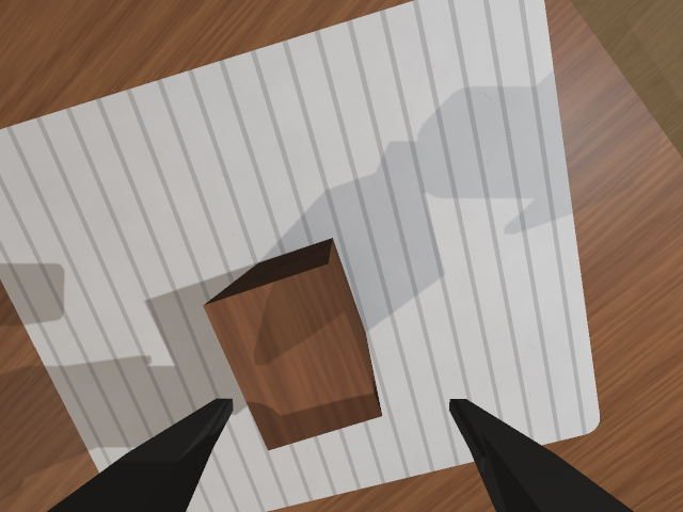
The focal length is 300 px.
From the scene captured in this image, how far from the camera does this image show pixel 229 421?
0.263 meters

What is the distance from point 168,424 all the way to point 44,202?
0.207 meters

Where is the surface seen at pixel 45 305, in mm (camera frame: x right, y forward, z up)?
(-242, 242, -41)

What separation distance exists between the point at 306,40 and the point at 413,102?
87 mm

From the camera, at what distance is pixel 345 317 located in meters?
0.143

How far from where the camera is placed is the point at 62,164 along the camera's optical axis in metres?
0.222

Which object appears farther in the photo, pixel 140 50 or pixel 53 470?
pixel 53 470

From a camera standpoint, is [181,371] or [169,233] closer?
[169,233]

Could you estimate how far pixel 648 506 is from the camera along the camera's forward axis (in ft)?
0.933

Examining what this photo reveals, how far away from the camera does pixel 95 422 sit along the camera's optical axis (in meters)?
0.262

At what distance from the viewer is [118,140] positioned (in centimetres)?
21.9

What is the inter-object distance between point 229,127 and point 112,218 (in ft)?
0.380

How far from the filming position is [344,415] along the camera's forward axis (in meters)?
0.152

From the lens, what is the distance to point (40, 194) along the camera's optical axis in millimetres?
226

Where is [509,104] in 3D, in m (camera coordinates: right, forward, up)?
(0.123, 0.216, 0.111)

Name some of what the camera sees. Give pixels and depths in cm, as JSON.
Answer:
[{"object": "block", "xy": [297, 346], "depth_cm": 14.5}]

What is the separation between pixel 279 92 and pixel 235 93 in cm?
3.2
